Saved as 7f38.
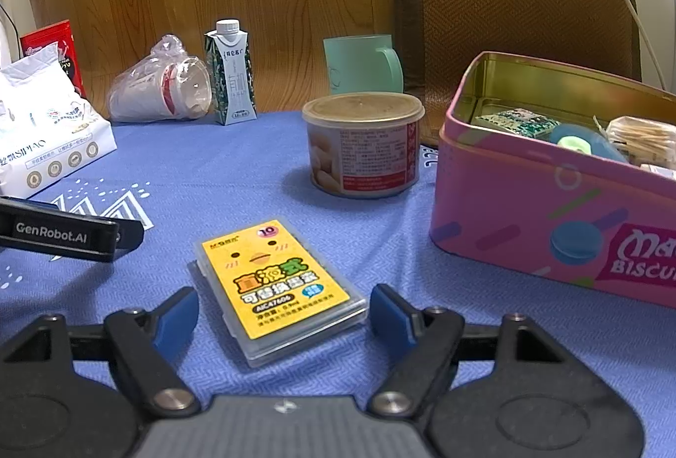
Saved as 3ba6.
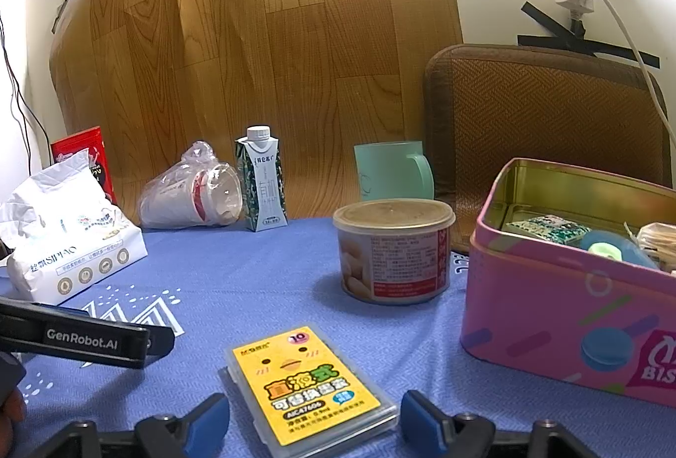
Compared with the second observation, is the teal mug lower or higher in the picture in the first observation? higher
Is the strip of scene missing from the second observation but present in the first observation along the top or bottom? bottom
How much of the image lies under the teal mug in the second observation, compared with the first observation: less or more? less
